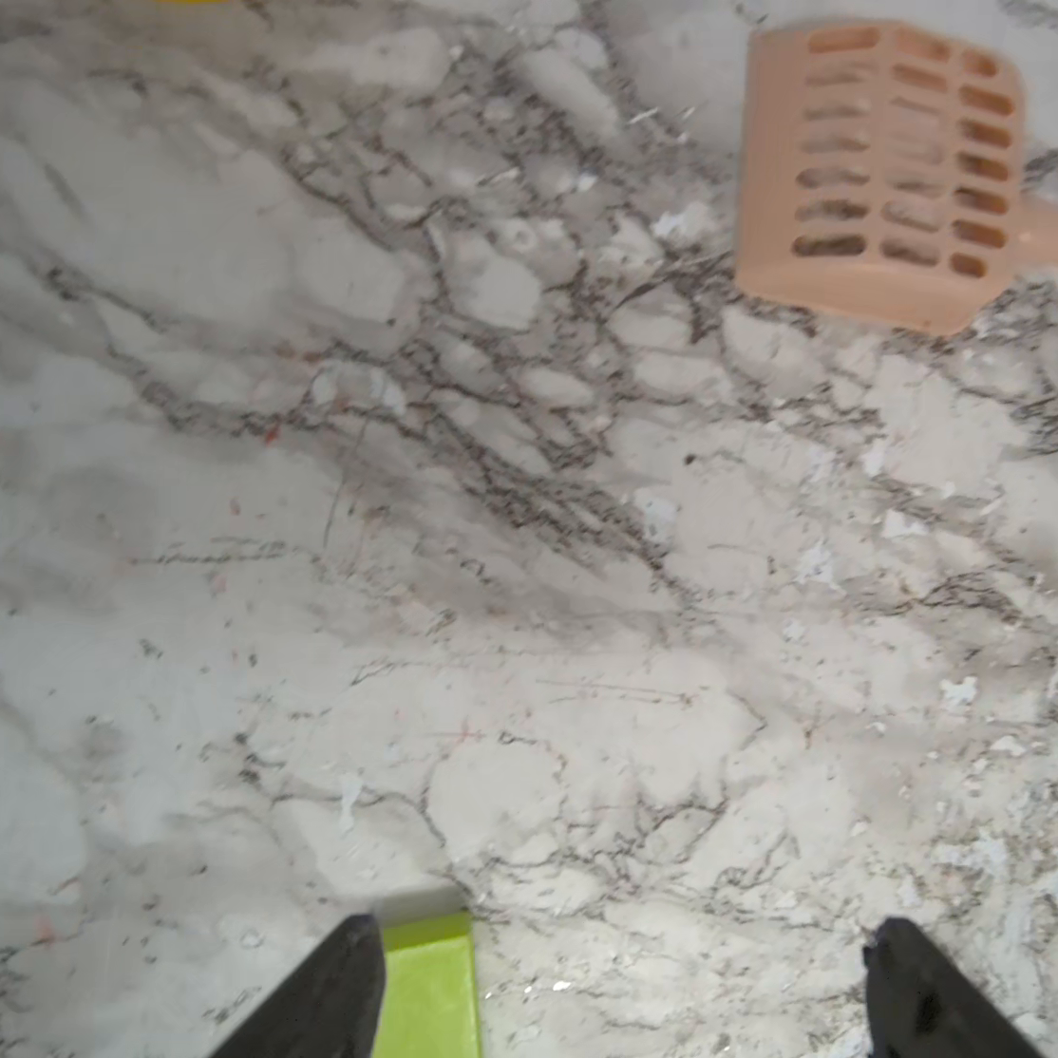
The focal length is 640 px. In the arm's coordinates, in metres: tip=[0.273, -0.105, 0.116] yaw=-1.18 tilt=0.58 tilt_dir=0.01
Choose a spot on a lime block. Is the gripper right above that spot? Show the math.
Lime block: at (431, 1027)
Spot straight below the gripper: (540, 776)
Offset right in the image ≈ -0.032 m
Offset up in the image ≈ -0.059 m
Image right, in the arm's axes = (cos(yaw), sin(yaw)) = (cos(-1.18), sin(-1.18)) = (0.381, -0.925)
Image up, in the arm's axes = (-sin(yaw), cos(yaw)) = (0.925, 0.381)
Move = offset right × image right + offset up × image up = -0.032 × (0.381, -0.925) + (-0.059) × (0.925, 0.381) = (-0.067, 0.007) m
New position = tip + move = (0.273, -0.105) + (-0.067, 0.007) = (0.206, -0.098) m
Distance to move = √((-0.067)² + 0.007²) = 0.067 m
Lined up (within 0.02 m)? 0.067 ≥ 0.02, so no
